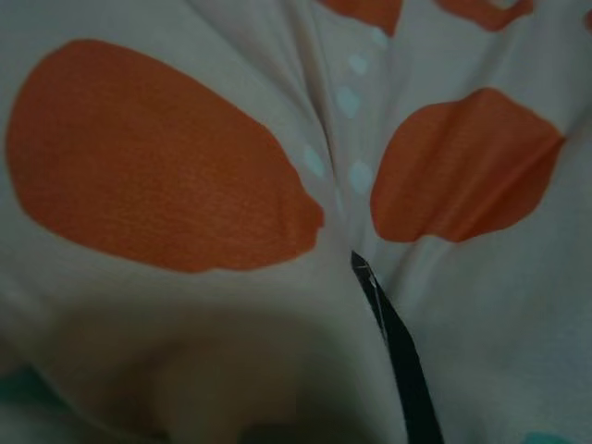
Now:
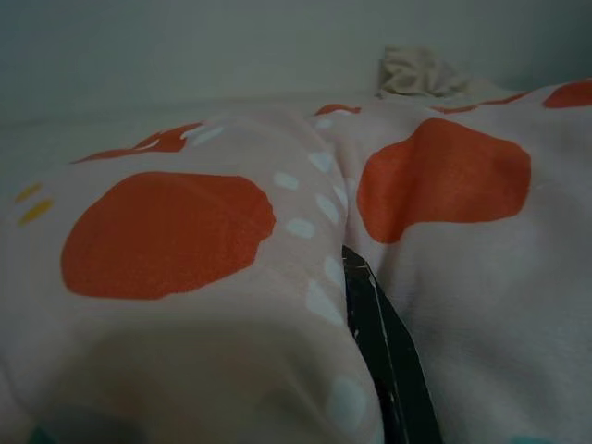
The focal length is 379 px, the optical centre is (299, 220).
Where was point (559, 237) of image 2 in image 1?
out of view
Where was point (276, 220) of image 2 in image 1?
moved
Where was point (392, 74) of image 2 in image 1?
out of view
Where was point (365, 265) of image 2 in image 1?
on the gripper
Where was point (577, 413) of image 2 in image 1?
out of view
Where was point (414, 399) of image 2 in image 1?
on the gripper
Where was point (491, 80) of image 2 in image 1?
out of view
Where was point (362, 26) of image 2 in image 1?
out of view
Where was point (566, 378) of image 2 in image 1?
out of view
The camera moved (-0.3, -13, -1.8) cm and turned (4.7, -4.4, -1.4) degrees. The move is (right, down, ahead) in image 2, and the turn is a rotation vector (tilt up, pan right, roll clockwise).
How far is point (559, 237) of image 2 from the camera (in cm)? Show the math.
Same point in image 1: out of view, so can't triangulate
Estimated depth ≈ 8.3 cm
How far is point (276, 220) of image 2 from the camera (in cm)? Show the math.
Same point in image 1: it moved, so can't triangulate
Estimated depth ≈ 7.4 cm
